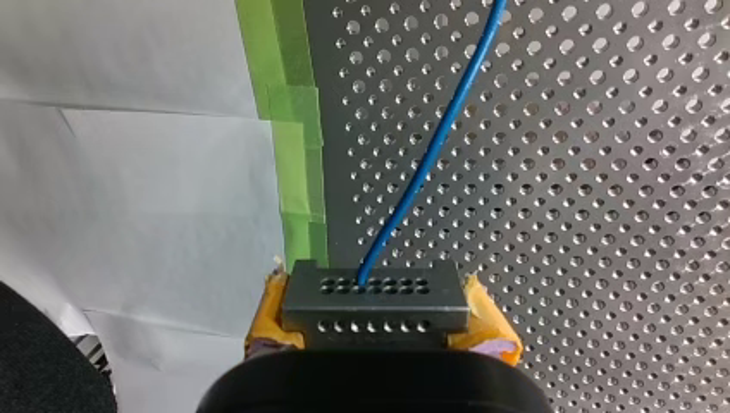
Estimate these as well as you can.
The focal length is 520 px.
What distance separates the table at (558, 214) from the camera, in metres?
Maybe 0.389m.
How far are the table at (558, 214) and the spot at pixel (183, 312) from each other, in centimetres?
Close to 38.9cm.
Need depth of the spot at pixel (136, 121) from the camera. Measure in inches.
It's about 17.2in away.
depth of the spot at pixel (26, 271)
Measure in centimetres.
It's about 58.3cm away.
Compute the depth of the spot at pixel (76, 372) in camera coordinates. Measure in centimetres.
About 61.4cm.
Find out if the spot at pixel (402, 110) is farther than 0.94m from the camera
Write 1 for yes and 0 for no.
0
